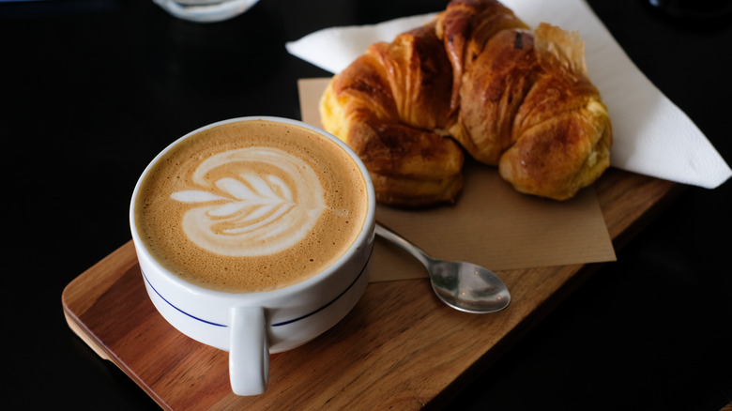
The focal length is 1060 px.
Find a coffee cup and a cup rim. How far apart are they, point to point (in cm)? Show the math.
Coffee cup: at (253, 238), depth ≈ 39.6 cm
Cup rim: at (281, 290), depth ≈ 37.3 cm
Gap in the image plane ≈ 2.1 cm
Depth gap = 39.6 - 37.3 = 2.3 cm
Total distance = √(gap in the image plane² + depth gap²) = √(2.1² + 2.3²) = 3.1 cm
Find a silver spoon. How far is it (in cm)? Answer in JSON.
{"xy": [457, 279], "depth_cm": 44.9}
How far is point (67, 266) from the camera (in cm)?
46.9
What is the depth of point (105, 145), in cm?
53.4
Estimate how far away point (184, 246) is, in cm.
39.2
